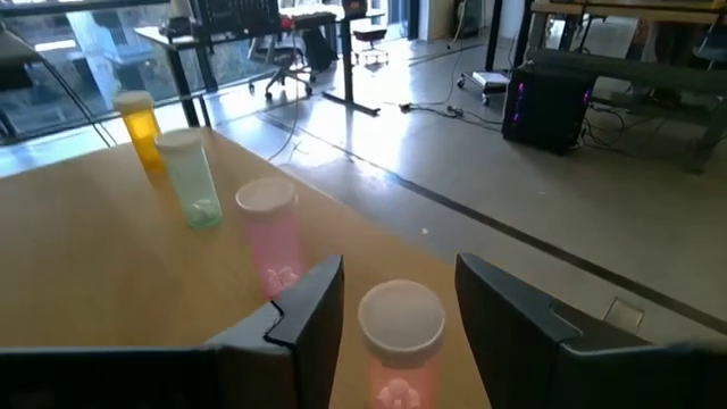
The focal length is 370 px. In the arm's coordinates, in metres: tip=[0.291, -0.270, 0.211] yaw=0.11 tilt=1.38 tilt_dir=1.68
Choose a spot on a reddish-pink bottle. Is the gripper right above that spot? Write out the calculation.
Reddish-pink bottle: pixel (400, 340)
Spot straight below the gripper: (406, 294)
Error right in the image ≈ -0.003 m
Error up in the image ≈ -0.016 m
Image right, in the arm's axes = (cos(yaw), sin(yaw)) = (cos(0.11), sin(0.11)) = (0.994, 0.110)
Image up, in the arm's axes = (-sin(yaw), cos(yaw)) = (-0.110, 0.994)
Move = error right * image right + error up * image up = -0.003 * (0.994, 0.110) + (-0.016) * (-0.110, 0.994) = (-0.001, -0.016) m
New position = tip + move = (0.291, -0.270) + (-0.001, -0.016) = (0.290, -0.286) m
Length of the move = sqrt((-0.001)^2 + (-0.016)^2) = 0.016 m
Lined up (within 0.02 m)? 0.016 < 0.02, so yes
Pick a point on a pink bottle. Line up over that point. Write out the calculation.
Pink bottle: pixel (270, 232)
Spot straight below the gripper: (406, 294)
Error right in the image ≈ -0.056 m
Error up in the image ≈ 0.051 m
Image right, in the arm's axes = (cos(yaw), sin(yaw)) = (cos(0.11), sin(0.11)) = (0.994, 0.110)
Image up, in the arm's axes = (-sin(yaw), cos(yaw)) = (-0.110, 0.994)
Move = error right * image right + error up * image up = -0.056 * (0.994, 0.110) + 0.051 * (-0.110, 0.994) = (-0.061, 0.045) m
New position = tip + move = (0.291, -0.270) + (-0.061, 0.045) = (0.230, -0.225) m
Length of the move = sqrt((-0.061)^2 + 0.045^2) = 0.076 m
Lined up before the move (within 0.02 m)? 0.076 >= 0.02, so no
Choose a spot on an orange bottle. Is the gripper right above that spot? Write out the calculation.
Orange bottle: pixel (141, 128)
Spot straight below the gripper: (406, 294)
Error right in the image ≈ -0.197 m
Error up in the image ≈ 0.201 m
Image right, in the arm's axes = (cos(yaw), sin(yaw)) = (cos(0.11), sin(0.11)) = (0.994, 0.110)
Image up, in the arm's axes = (-sin(yaw), cos(yaw)) = (-0.110, 0.994)
Move = error right * image right + error up * image up = -0.197 * (0.994, 0.110) + 0.201 * (-0.110, 0.994) = (-0.218, 0.178) m
New position = tip + move = (0.291, -0.270) + (-0.218, 0.178) = (0.073, -0.092) m
Length of the move = sqrt((-0.218)^2 + 0.178^2) = 0.281 m
Lined up (within 0.02 m)? 0.281 >= 0.02, so no
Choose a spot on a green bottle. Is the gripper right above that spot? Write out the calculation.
Green bottle: pixel (191, 176)
Spot straight below the gripper: (406, 294)
Error right in the image ≈ -0.123 m
Error up in the image ≈ 0.120 m
Image right, in the arm's axes = (cos(yaw), sin(yaw)) = (cos(0.11), sin(0.11)) = (0.994, 0.110)
Image up, in the arm's axes = (-sin(yaw), cos(yaw)) = (-0.110, 0.994)
Move = error right * image right + error up * image up = -0.123 * (0.994, 0.110) + 0.120 * (-0.110, 0.994) = (-0.135, 0.106) m
New position = tip + move = (0.291, -0.270) + (-0.135, 0.106) = (0.156, -0.164) m
Length of the move = sqrt((-0.135)^2 + 0.106^2) = 0.172 m
Lined up (within 0.02 m)? 0.172 >= 0.02, so no
